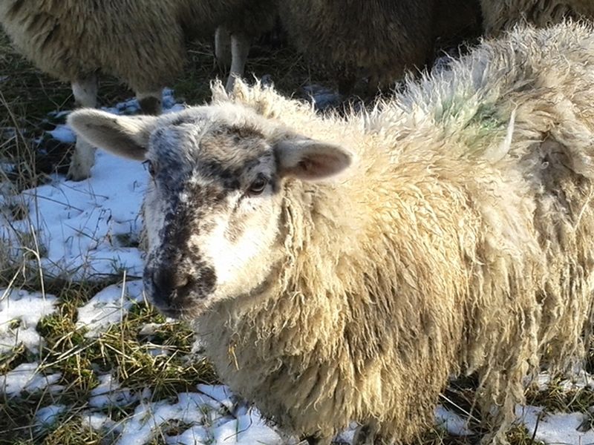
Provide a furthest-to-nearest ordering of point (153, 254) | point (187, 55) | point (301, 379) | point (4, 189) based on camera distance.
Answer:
point (187, 55)
point (4, 189)
point (301, 379)
point (153, 254)

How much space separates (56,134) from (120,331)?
6.52 feet

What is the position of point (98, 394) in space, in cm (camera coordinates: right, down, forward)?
(-84, 72, 296)

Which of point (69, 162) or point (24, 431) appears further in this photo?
point (69, 162)

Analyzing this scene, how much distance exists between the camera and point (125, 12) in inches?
154

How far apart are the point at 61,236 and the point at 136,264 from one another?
1.63 ft

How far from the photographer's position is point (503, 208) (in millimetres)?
2236

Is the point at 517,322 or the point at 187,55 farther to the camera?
the point at 187,55

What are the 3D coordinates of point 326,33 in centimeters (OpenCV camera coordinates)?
(17, -110, 411)

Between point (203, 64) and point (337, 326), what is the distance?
3900 mm

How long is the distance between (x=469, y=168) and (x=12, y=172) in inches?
118

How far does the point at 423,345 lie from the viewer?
2195 mm

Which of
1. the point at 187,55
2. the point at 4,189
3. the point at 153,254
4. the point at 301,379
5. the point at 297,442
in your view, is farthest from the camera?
the point at 187,55

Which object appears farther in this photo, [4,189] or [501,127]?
[4,189]

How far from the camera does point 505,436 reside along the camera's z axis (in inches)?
105

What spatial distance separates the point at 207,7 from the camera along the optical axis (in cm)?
436

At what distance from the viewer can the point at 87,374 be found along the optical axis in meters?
3.02

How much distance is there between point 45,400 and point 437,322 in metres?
1.72

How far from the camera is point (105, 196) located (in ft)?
13.4

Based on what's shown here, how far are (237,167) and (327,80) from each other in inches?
134

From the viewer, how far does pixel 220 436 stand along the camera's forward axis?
8.93 feet

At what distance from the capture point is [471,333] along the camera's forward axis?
2.32 metres

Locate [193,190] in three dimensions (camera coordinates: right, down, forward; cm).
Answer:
(-26, -8, 179)
